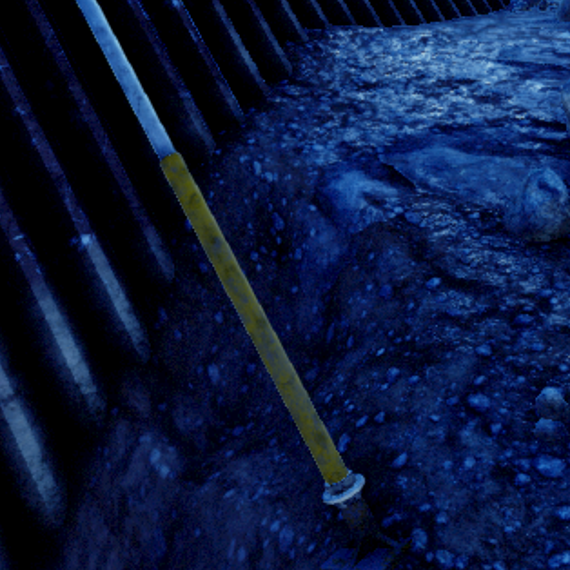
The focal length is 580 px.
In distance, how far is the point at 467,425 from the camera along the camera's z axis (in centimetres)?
253

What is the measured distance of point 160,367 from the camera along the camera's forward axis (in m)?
4.28

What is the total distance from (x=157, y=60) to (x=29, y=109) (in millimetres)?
1409

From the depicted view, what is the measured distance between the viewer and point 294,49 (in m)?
6.37

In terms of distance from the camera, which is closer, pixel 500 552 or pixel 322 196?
pixel 500 552

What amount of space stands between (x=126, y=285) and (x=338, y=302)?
5.65 ft

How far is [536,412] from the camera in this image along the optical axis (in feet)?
8.03

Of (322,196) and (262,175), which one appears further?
(262,175)

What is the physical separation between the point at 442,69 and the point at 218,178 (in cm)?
250

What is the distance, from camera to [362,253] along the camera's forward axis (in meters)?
3.92

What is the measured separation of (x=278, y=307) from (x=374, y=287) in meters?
0.80

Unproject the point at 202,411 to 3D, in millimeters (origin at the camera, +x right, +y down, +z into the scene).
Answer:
(-568, 826, 3944)

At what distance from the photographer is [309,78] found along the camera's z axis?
599cm

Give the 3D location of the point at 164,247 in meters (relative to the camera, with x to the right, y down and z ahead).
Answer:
(-1.00, -0.32, 4.69)

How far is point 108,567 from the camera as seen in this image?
3.42m

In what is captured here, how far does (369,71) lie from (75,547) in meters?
4.91

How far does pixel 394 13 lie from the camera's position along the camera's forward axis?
7.75 meters

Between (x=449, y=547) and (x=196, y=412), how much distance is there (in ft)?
6.98

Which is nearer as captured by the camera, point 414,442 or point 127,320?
point 414,442

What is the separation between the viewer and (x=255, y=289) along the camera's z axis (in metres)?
4.32

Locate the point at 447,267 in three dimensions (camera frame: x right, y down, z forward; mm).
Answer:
(922, -116, 3459)

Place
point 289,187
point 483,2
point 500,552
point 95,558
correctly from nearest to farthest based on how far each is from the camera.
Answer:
point 500,552 → point 95,558 → point 289,187 → point 483,2

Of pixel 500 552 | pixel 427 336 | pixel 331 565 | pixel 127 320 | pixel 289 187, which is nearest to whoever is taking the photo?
pixel 500 552
